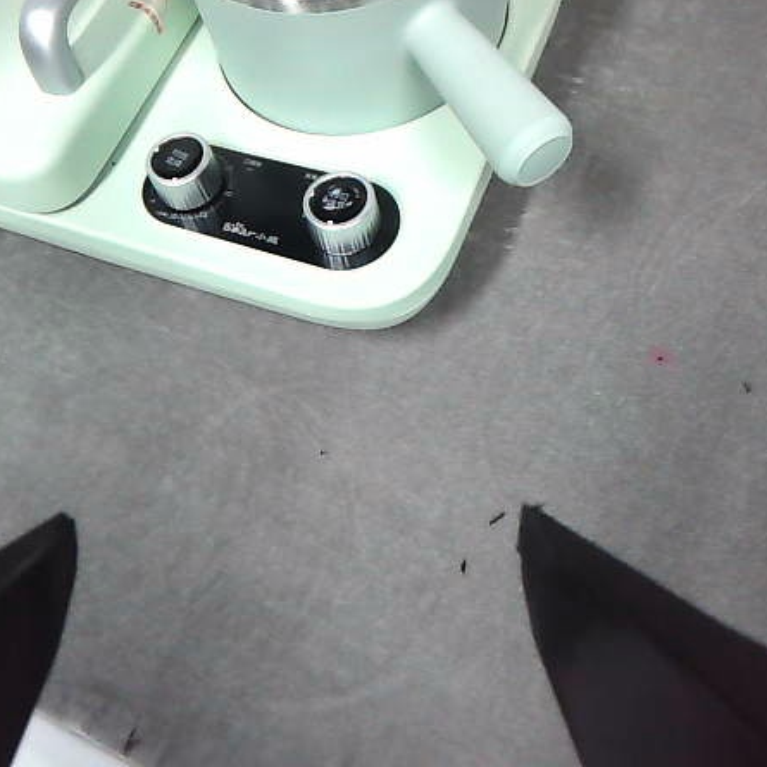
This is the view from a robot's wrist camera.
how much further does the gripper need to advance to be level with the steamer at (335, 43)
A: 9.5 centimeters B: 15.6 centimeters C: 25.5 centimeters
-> C
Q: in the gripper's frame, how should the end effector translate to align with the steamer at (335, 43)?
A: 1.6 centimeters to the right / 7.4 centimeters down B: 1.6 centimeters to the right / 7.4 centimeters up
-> B
